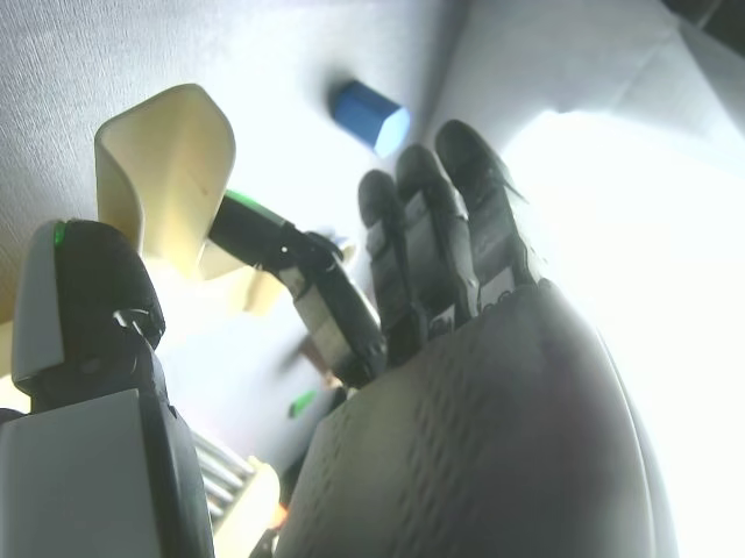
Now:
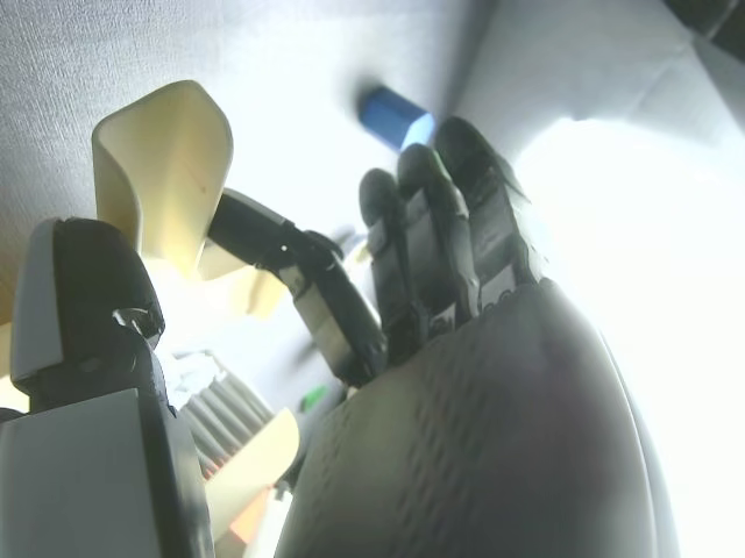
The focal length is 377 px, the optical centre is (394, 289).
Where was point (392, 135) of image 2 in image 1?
[366, 131]
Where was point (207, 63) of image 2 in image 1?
[151, 57]
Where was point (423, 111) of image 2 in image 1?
[398, 105]
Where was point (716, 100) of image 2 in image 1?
[704, 89]
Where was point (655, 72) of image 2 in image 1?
[641, 61]
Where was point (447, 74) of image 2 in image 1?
[426, 68]
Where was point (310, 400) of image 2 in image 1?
[299, 405]
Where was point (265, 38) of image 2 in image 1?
[217, 30]
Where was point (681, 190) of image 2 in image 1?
[670, 183]
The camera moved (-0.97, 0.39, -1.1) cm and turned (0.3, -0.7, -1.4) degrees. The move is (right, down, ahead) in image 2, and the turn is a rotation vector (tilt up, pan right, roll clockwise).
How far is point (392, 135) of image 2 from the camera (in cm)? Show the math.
Match in image 1: (366, 131)
Lens distortion: small
Corrected for the turn = (366, 131) rotated by (-0.3, 0.7, 1.4) degrees = (375, 133)
Shift in x = 375 - 392 = -17 px
Pixels from centre = 375 - 394 = -19 px
Depth = (focal length * move right - pixels from centre * move ahead) / shift = (377 * (-0.97) - (-19) * (-1.1)) / (-17) = (-365.69 - 20.9) / (-17) = -386.59 / (-17) = 22.7 cm
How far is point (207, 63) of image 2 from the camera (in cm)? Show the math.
Match in image 1: (151, 57)
Lens distortion: small
Corrected for the turn = (151, 57) rotated by (-0.3, 0.7, 1.4) degrees = (164, 56)
Shift in x = 164 - 207 = -43 px
Pixels from centre = 164 - 394 = -230 px
Depth = (focal length * move right - pixels from centre * move ahead) / shift = (377 * (-0.97) - (-230) * (-1.1)) / (-43) = (-365.69 - 253) / (-43) = -618.69 / (-43) = 14.4 cm
